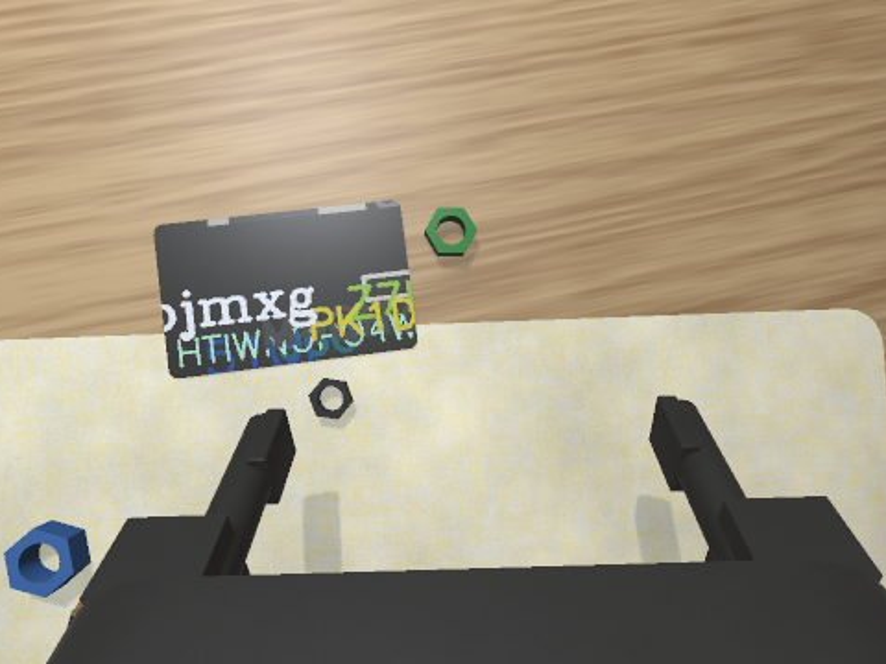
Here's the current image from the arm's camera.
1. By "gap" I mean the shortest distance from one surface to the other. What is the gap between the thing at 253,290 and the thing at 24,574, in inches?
About 2 in.
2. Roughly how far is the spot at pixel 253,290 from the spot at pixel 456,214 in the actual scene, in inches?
About 3 in.
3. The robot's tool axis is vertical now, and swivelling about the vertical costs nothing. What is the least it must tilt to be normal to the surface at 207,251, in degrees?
About 0 degrees.
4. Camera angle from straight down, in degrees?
About 4 degrees.
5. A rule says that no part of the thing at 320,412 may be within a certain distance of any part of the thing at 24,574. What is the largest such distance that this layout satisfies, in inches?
About 3 in.
